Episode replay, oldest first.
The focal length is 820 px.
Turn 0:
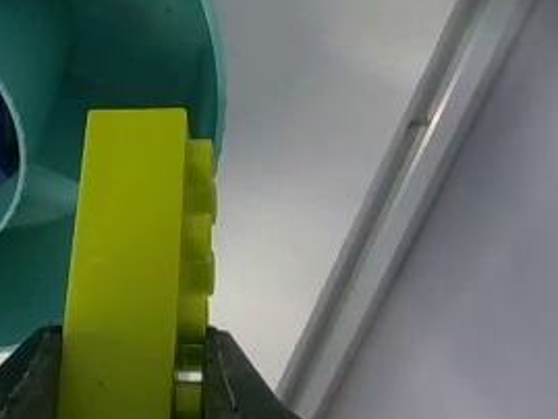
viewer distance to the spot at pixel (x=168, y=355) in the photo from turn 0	134 mm
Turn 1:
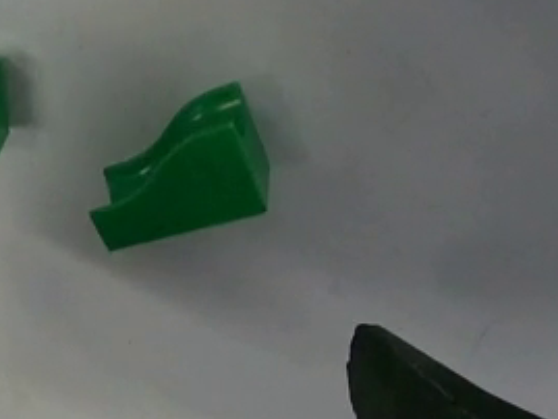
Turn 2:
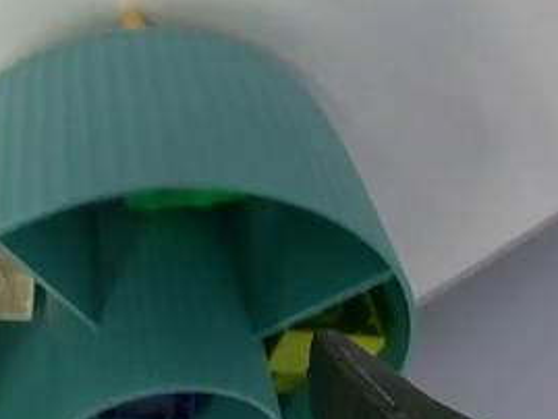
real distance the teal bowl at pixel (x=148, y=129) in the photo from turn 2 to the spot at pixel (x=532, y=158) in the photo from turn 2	190 mm
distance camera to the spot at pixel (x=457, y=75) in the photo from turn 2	300 mm
